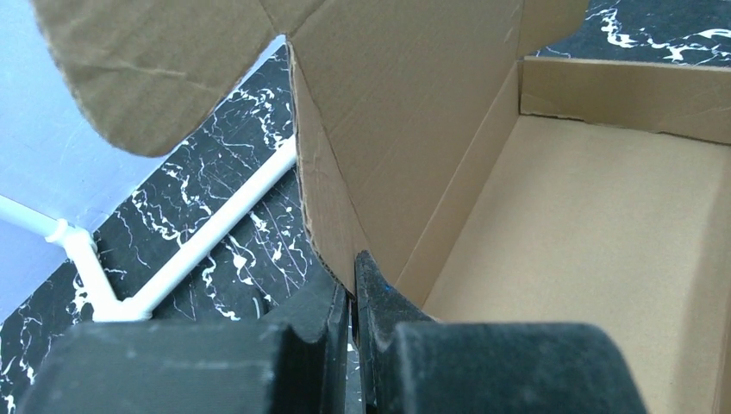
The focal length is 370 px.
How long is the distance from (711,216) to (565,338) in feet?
1.140

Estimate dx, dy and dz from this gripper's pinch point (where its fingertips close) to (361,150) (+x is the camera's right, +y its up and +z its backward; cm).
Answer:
(0.4, 4.5, -2.0)

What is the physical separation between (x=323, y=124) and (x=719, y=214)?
0.316 meters

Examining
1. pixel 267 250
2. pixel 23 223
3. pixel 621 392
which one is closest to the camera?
pixel 621 392

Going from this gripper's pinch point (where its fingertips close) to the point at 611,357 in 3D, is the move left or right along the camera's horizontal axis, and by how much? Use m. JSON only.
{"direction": "right", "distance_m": 0.024}

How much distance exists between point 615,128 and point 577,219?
102mm

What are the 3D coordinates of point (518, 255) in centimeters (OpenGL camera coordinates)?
(13.2, -3.7, -30.8)

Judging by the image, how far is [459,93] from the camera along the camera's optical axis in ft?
0.800

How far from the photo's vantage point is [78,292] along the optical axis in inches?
19.08

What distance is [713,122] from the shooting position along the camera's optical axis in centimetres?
29.1

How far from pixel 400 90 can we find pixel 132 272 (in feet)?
1.453

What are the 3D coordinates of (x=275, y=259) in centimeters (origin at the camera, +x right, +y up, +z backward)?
(-8.9, -5.2, -40.0)

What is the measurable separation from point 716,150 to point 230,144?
1.722 feet

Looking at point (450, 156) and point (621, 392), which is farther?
point (450, 156)

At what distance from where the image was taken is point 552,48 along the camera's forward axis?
40.8 centimetres

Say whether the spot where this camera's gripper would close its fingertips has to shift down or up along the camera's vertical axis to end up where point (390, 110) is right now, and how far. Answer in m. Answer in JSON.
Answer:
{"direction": "up", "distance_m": 0.066}

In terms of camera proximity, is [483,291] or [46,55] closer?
[483,291]

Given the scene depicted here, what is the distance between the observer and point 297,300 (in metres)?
0.090

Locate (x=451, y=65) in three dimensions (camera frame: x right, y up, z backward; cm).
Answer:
(5.5, 8.7, -22.3)

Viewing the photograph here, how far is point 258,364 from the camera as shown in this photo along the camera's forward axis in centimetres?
3.2

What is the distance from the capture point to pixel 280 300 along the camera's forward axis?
0.374m

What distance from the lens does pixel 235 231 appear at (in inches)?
17.32

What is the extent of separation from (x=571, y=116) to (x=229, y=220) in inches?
14.70

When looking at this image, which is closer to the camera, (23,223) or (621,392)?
(621,392)

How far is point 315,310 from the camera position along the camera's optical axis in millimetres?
83

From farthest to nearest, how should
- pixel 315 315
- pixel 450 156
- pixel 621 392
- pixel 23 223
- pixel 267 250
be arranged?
pixel 23 223
pixel 267 250
pixel 450 156
pixel 315 315
pixel 621 392

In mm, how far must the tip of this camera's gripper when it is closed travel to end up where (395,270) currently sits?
94
